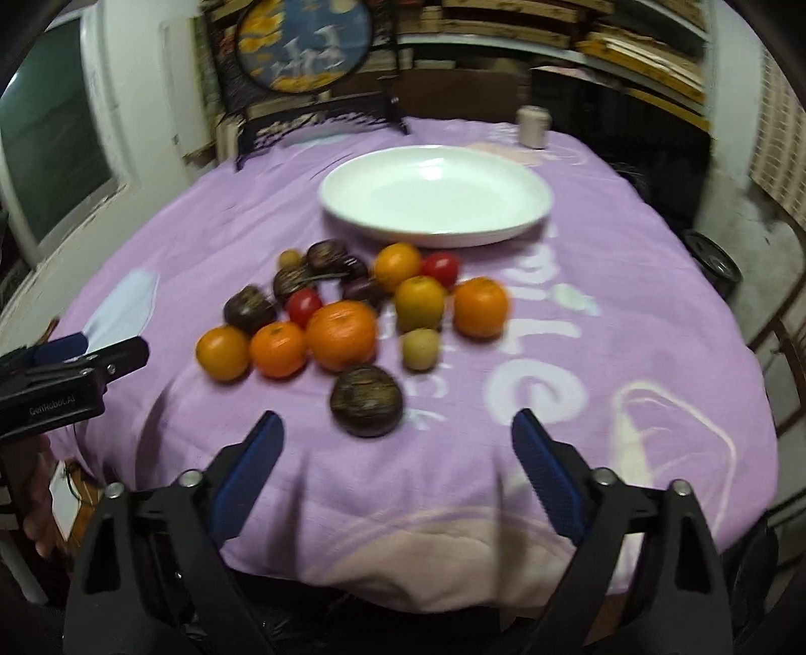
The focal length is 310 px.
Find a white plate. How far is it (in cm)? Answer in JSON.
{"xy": [429, 196], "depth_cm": 33.6}
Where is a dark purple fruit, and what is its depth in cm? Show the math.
Location: (365, 399)
Edges: (350, 369), (383, 435)
Span in the image = √((383 - 350)² + (435 - 369)²) = 74 px
Physical span ≈ 3.8 cm
Depth = focal length × physical span / span in the image = 310 × 3.8 / 74 = 15.9 cm
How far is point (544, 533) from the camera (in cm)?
11.1
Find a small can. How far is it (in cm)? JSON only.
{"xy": [533, 119], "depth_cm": 46.6}
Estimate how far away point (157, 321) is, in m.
0.227
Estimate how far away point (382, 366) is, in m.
0.193
